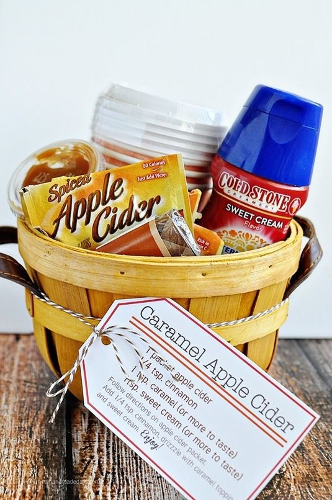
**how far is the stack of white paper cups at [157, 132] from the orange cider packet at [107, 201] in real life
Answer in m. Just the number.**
0.070

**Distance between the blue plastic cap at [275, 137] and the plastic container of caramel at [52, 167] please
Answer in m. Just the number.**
0.168

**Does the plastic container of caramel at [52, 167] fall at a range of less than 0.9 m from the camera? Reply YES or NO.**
YES

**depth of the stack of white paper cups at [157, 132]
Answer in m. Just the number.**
0.629

